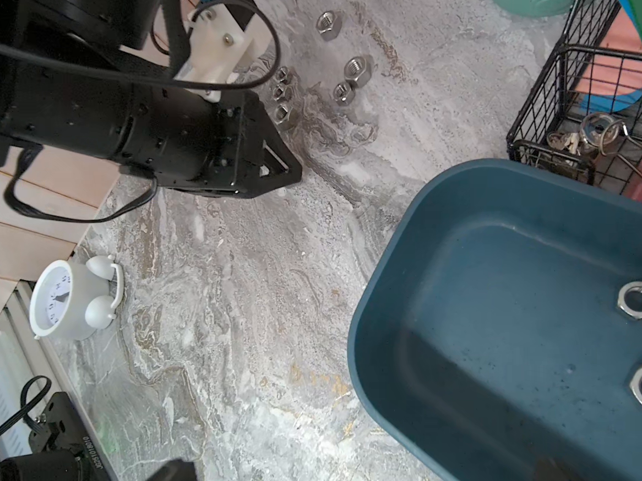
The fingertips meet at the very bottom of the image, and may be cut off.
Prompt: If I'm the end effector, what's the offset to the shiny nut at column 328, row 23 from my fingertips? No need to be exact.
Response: 46 millimeters left, 130 millimeters up, 400 millimeters forward

